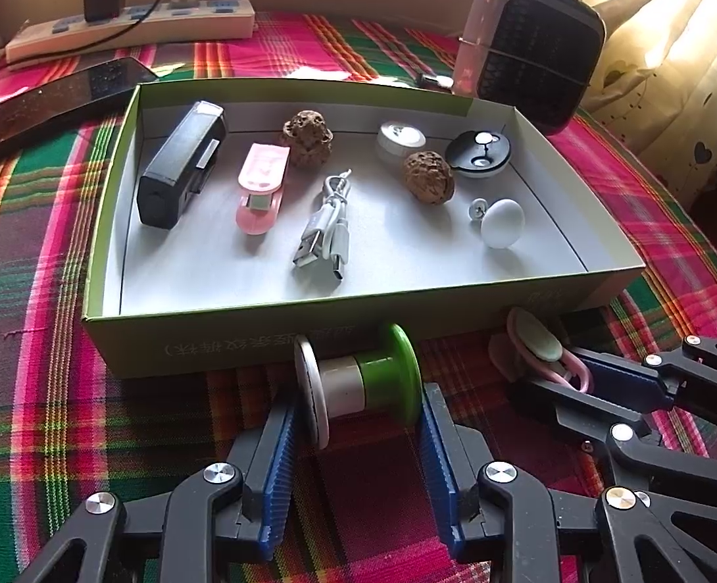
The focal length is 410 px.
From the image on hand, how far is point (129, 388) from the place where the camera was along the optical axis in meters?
0.12

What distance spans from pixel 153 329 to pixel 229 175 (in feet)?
0.37

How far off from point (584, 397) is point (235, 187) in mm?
171

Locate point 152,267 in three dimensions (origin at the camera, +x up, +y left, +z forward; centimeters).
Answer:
(0.9, 8.0, 14.3)

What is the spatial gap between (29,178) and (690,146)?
1019 mm

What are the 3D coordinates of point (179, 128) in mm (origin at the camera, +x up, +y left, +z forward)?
(72, 80, 157)

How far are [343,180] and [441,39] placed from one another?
1.383 ft

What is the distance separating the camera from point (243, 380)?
0.13 meters

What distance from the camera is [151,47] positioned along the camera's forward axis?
27.9 cm

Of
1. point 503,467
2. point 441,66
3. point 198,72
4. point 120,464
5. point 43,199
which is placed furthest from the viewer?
point 441,66

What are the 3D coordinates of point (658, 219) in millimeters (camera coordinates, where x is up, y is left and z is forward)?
(67, -281, 299)

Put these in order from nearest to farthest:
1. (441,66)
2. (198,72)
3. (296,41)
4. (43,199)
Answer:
(43,199)
(198,72)
(296,41)
(441,66)

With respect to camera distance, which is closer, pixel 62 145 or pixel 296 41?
pixel 62 145

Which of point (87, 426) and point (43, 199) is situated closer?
point (87, 426)

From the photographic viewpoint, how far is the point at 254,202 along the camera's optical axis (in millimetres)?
159

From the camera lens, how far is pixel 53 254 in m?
0.14

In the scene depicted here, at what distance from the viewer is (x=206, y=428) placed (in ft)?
0.38

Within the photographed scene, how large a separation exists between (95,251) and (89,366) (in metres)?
0.04

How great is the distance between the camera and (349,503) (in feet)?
0.37

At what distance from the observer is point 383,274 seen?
170mm

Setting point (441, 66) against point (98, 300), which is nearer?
point (98, 300)

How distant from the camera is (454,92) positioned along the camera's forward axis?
0.29m

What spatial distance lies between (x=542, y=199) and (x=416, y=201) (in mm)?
94
